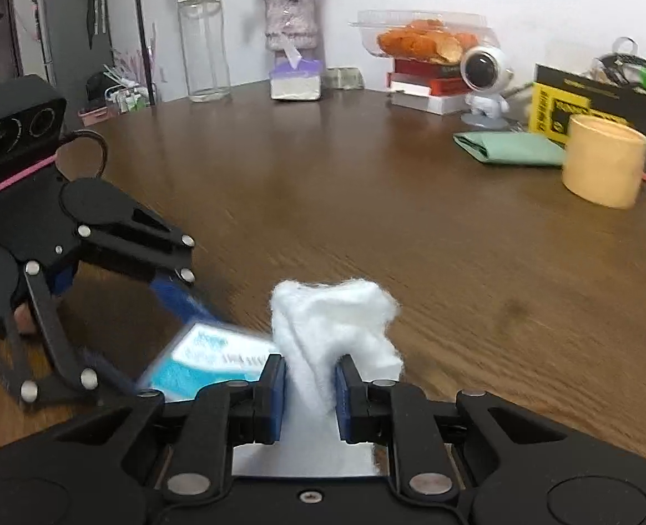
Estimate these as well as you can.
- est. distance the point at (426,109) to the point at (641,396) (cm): 60.7
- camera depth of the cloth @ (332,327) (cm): 15.1
